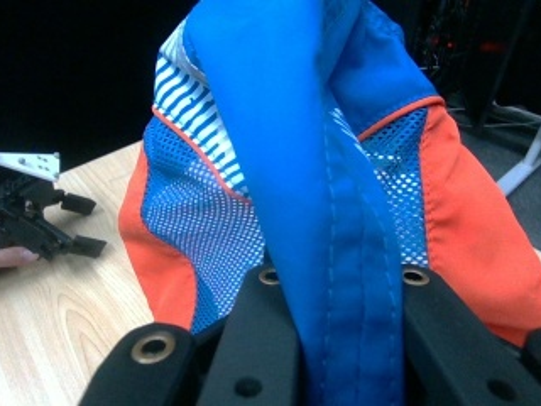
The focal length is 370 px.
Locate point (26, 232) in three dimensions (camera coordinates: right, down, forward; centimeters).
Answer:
(-27.7, 3.4, 42.6)

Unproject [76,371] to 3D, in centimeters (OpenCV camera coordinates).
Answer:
(-19.3, 16.8, 37.3)

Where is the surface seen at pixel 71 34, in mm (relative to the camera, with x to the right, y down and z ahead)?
(-602, -512, 1134)

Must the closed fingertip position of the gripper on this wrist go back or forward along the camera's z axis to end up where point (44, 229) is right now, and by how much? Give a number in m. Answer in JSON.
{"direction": "forward", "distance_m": 0.326}

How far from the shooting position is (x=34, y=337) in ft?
1.325

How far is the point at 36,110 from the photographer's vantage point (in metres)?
1.210

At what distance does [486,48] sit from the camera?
5.955 ft

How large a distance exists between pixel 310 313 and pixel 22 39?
133.9 centimetres

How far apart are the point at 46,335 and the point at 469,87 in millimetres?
2212

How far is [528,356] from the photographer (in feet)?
0.184

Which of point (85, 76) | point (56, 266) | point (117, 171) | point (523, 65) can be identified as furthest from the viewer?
point (523, 65)

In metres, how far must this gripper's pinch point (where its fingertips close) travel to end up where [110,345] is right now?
0.363

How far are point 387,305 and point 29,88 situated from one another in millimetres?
1387

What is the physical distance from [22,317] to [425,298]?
1.583 ft

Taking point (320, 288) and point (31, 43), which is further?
point (31, 43)

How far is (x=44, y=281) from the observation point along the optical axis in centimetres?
46.0

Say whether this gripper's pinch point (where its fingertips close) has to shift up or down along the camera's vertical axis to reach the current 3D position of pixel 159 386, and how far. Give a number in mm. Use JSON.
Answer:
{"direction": "down", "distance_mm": 20}

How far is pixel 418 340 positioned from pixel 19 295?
1.675 ft

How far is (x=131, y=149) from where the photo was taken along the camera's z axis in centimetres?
68.6

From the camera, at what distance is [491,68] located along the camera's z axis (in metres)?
1.798

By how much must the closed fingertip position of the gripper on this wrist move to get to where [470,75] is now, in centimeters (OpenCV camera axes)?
(108.0, -70.3, 183.7)

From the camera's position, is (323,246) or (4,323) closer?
(323,246)

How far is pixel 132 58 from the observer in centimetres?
126.6

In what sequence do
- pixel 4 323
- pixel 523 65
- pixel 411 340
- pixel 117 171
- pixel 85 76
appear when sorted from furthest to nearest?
pixel 523 65 → pixel 85 76 → pixel 117 171 → pixel 4 323 → pixel 411 340

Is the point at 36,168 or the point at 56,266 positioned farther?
the point at 56,266

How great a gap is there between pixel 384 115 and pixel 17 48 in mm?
1305

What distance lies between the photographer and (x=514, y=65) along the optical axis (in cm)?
183.7
